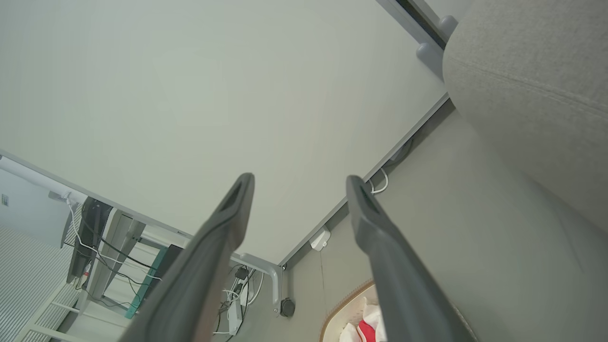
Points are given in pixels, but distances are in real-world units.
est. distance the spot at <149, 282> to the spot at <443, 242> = 174.6 centimetres
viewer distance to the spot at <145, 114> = 65.2 centimetres
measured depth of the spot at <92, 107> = 63.4 centimetres
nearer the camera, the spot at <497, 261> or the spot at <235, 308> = The spot at <497, 261>
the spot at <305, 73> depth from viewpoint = 62.0 centimetres
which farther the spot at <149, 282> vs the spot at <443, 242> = The spot at <149, 282>
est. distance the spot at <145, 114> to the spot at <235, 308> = 115.1 centimetres
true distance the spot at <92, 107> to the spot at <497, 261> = 105.5 centimetres
